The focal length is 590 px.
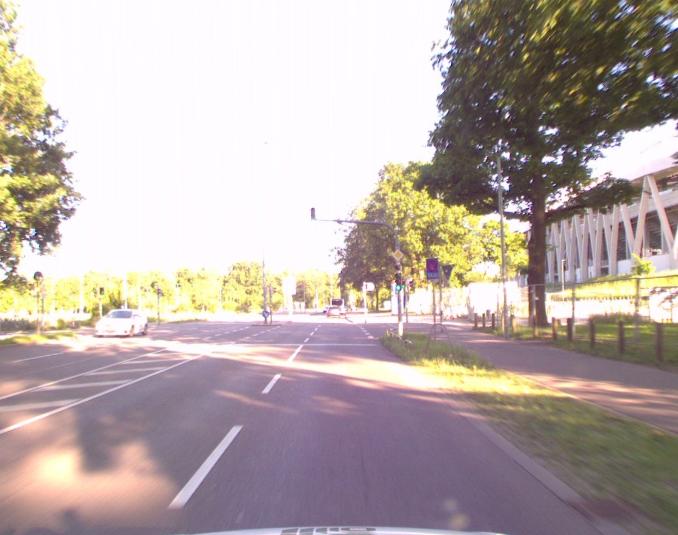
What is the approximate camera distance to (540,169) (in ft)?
84.3

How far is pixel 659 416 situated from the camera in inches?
294

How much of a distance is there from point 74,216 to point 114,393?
74.0ft

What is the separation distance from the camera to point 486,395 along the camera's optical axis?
9.60m

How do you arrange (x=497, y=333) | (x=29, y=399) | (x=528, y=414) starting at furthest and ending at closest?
(x=497, y=333) → (x=29, y=399) → (x=528, y=414)

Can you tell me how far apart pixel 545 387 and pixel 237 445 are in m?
6.08

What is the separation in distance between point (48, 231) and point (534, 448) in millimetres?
30060

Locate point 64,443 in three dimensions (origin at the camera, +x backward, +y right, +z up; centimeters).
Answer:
(-645, -311, -198)

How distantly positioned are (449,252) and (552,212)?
4973cm

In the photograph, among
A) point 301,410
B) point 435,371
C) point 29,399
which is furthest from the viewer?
point 435,371

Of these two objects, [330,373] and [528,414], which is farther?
[330,373]

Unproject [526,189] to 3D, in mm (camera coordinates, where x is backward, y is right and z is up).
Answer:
(-28193, 8756, 3548)

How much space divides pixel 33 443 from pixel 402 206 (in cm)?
6831

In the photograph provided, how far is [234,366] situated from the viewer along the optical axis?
49.3ft

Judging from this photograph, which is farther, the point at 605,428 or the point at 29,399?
the point at 29,399

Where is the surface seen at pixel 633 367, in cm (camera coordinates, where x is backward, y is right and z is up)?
(-1249, 620, -211)

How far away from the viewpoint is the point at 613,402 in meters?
8.54

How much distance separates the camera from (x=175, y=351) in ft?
64.2

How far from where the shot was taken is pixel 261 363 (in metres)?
15.5

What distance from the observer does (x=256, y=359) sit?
16578 mm

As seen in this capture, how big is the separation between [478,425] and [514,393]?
8.36 feet

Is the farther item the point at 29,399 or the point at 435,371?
the point at 435,371

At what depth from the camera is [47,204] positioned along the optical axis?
25019 millimetres
